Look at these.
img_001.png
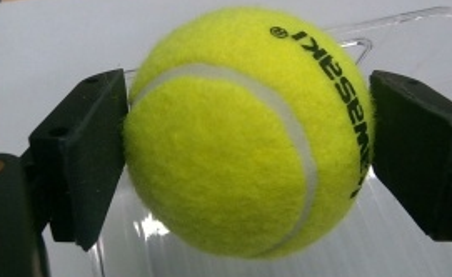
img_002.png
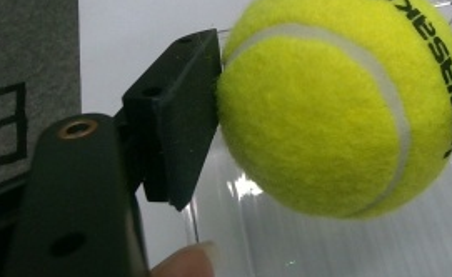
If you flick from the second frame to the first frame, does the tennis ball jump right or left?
left
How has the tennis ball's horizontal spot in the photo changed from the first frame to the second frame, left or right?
right
